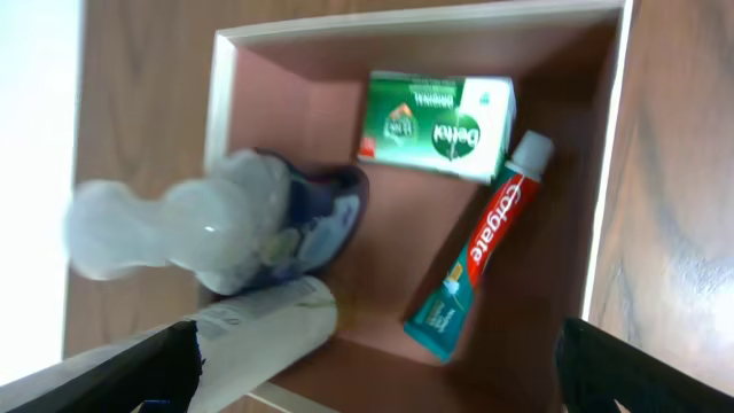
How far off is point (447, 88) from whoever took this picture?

0.20 meters.

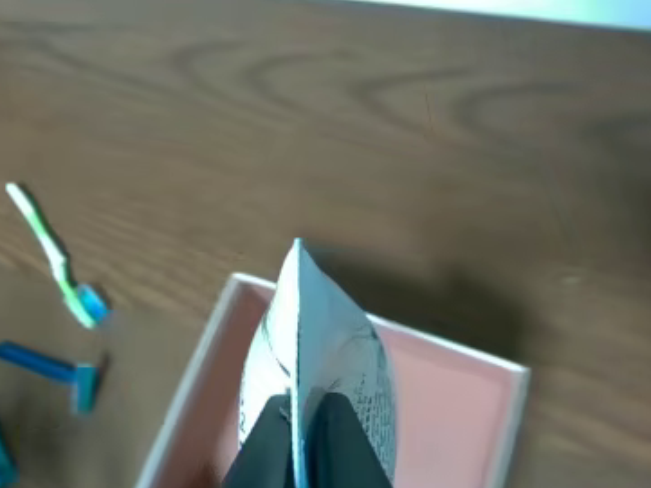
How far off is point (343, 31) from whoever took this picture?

0.56 meters.

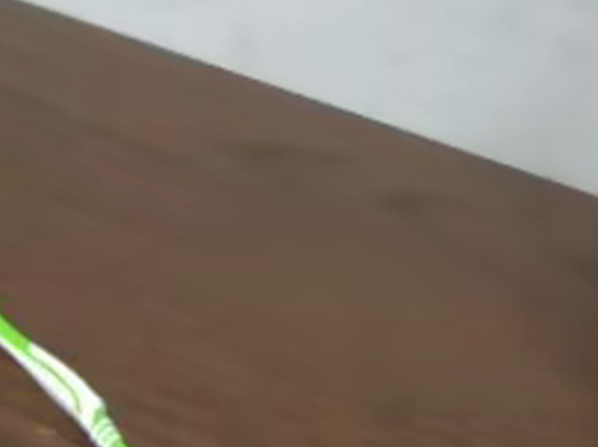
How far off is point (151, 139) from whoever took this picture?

0.50 meters.

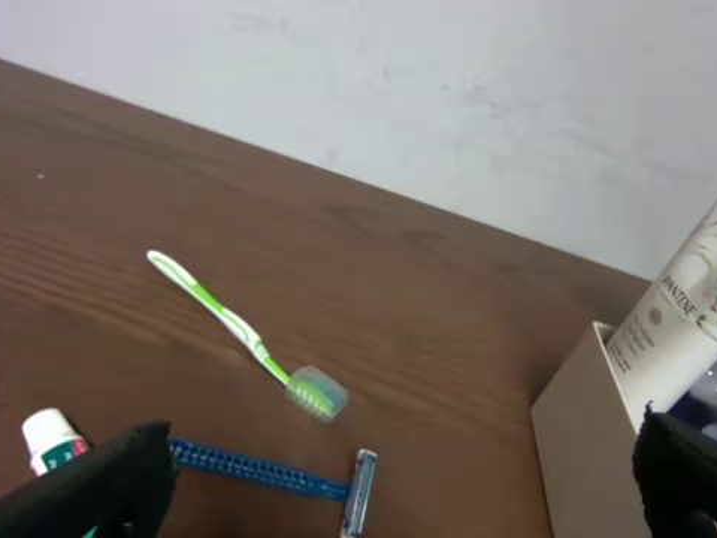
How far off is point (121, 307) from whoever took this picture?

0.33 meters.

